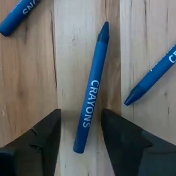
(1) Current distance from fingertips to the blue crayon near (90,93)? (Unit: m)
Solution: 0.020 m
